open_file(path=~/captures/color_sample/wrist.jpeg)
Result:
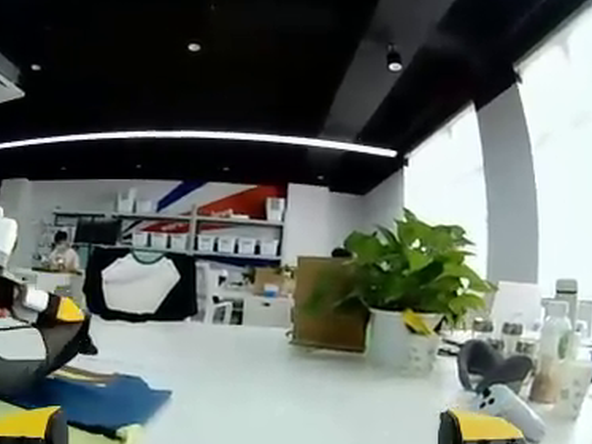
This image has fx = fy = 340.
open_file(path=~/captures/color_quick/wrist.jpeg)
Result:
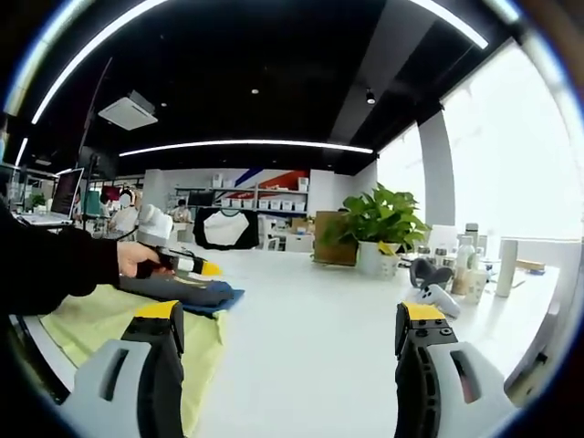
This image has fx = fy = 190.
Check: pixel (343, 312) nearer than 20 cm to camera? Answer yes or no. no
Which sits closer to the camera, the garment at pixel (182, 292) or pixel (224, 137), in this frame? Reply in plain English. That's the garment at pixel (182, 292).
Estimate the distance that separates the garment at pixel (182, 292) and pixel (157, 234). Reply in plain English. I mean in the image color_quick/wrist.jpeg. Somewhere around 16.9 cm.
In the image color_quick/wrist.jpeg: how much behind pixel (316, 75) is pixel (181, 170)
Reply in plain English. Around 353.3 cm deeper.
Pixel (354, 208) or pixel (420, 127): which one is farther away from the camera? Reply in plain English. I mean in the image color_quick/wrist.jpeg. Pixel (420, 127) is deeper.
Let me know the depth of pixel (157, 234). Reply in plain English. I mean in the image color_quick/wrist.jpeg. About 28.8 cm from the camera.
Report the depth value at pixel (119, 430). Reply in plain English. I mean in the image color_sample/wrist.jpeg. Somewhere near 25.6 cm.
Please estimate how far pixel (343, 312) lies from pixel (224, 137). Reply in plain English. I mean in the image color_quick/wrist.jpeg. approx 460.1 cm
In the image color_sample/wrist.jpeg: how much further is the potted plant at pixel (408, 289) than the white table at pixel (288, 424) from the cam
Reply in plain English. Around 30.6 cm deeper.
